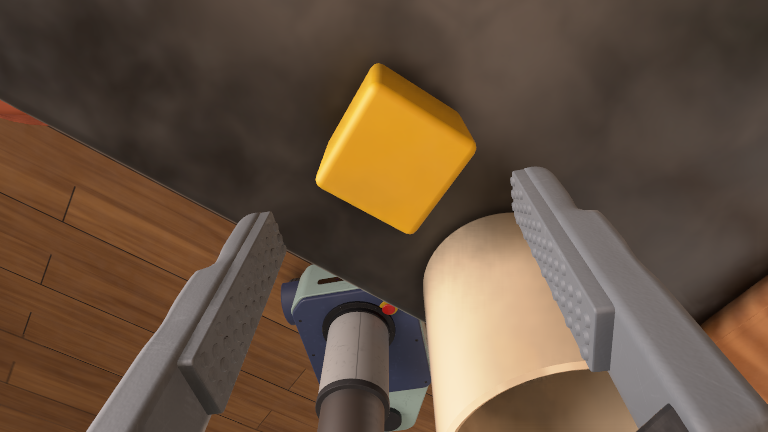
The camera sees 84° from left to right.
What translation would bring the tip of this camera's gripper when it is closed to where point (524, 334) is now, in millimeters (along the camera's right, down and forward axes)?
(48, 45, 21)

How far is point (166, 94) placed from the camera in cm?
20.7

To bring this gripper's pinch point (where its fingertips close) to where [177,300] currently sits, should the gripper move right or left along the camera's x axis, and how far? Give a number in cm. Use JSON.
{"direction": "left", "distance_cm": 5.1}

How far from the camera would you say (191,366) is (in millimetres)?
81

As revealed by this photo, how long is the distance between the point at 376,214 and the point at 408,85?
0.194 feet

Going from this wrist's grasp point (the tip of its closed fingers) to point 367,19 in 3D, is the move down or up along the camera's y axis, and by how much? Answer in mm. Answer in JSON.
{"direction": "up", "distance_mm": 86}

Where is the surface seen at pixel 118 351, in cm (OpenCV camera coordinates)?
(-94.9, 48.4, 152.6)

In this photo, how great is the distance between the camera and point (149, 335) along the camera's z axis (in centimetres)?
148.8

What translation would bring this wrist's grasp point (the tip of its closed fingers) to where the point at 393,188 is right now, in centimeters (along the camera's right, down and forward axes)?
(0.1, -0.9, 4.1)

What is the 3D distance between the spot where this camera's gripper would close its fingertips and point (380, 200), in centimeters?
4.4

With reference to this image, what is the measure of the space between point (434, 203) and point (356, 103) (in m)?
0.05

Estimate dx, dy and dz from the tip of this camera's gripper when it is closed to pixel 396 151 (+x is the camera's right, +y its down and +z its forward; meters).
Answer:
(0.002, -0.023, 0.033)

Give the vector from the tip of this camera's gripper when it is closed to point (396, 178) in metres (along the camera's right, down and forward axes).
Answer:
(0.002, -0.013, 0.039)

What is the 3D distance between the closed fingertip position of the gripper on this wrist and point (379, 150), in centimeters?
4.1

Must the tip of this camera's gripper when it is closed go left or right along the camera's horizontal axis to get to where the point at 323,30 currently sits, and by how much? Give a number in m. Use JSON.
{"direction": "left", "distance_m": 0.030}

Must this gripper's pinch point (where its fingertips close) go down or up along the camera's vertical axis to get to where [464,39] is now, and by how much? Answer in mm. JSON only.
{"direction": "up", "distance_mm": 78}

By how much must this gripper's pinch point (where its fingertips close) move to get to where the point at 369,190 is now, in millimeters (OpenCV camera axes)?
(-9, -8, 41)

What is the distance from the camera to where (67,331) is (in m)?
1.48

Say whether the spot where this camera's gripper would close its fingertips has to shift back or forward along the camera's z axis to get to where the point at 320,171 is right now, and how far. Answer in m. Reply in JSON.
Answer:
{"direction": "forward", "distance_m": 0.040}

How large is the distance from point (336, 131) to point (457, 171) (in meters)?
0.06
